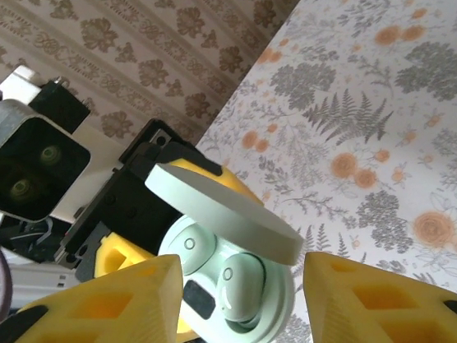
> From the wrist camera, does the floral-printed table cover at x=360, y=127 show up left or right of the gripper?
right
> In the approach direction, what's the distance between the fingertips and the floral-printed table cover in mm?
387mm
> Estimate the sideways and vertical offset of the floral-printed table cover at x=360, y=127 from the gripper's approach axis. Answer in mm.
188mm right, 111mm down
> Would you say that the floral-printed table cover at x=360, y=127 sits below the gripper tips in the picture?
no
